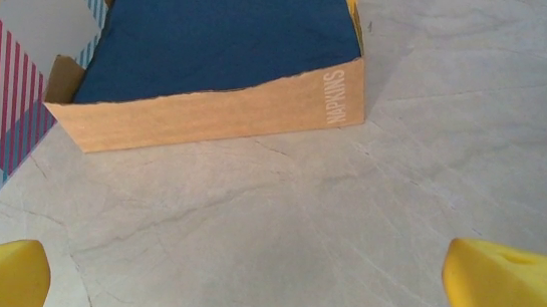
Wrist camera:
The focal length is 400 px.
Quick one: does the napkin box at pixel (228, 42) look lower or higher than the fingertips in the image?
higher

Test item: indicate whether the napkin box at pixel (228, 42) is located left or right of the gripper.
left

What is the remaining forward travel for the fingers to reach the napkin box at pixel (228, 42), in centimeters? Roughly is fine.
21 cm

